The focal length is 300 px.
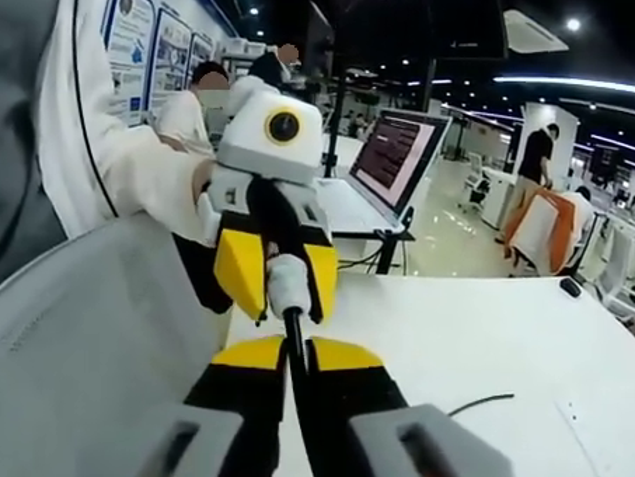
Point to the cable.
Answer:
(297,347)

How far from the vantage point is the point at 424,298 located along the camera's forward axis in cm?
64.0

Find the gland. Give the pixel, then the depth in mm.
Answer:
(285,284), 139 mm

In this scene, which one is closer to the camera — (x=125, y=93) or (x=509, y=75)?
(x=125, y=93)

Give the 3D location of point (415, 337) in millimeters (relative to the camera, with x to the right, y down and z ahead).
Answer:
(185, 189, 515)

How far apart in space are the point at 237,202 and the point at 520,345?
2.106ft

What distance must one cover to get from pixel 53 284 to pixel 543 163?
370.8cm

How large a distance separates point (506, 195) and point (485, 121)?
2134 mm

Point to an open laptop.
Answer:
(393, 156)

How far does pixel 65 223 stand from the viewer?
0.667 feet

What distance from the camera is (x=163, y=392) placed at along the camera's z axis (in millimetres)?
274

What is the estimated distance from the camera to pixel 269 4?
3496 mm

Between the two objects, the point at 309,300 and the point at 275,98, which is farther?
the point at 275,98

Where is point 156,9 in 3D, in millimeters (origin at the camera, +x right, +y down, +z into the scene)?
(-1431, -2010, 1740)

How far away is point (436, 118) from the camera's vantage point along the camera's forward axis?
541 mm

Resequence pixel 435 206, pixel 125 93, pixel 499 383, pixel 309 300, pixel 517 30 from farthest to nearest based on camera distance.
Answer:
1. pixel 435 206
2. pixel 517 30
3. pixel 125 93
4. pixel 499 383
5. pixel 309 300

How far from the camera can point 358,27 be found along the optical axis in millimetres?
657

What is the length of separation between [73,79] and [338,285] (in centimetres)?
59.6

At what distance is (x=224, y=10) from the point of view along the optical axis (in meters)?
3.254

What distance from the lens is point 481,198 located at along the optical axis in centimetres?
393.4
